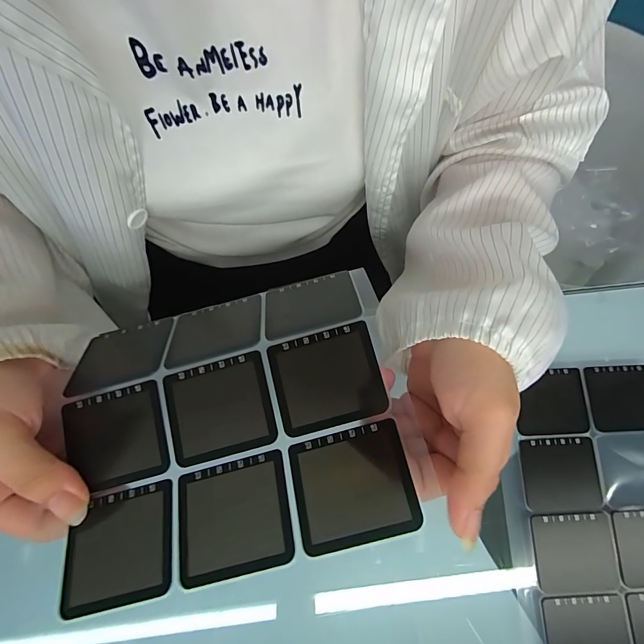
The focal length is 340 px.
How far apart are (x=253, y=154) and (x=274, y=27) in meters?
0.071

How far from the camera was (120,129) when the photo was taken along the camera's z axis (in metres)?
0.215

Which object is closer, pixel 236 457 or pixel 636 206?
pixel 236 457

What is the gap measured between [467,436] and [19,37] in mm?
260

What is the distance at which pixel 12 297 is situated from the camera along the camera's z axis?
0.747 feet

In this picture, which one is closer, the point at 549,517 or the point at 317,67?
the point at 317,67

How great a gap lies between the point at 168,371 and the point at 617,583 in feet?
1.084

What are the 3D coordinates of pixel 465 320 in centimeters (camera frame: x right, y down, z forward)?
(7.0, 0.0, 16.0)

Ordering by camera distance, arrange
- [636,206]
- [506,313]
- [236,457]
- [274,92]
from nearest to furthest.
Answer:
[506,313] → [236,457] → [274,92] → [636,206]

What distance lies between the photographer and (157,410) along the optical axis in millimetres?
188

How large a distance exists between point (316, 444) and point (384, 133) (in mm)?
197

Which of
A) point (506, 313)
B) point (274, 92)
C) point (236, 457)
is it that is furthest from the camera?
point (274, 92)

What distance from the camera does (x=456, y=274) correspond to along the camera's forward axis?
0.673 feet

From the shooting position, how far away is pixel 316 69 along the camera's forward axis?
195mm

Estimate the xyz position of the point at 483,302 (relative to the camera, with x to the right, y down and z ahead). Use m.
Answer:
(0.078, -0.008, 0.159)

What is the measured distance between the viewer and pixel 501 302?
0.517 feet

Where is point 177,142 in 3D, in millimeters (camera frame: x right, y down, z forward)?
(-90, -113, 231)

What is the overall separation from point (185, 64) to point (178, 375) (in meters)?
0.165

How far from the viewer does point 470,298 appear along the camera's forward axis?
0.536 ft

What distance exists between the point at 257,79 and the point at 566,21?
0.169m

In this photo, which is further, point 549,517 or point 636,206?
point 636,206

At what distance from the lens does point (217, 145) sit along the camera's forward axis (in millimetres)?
237

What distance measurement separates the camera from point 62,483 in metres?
0.178
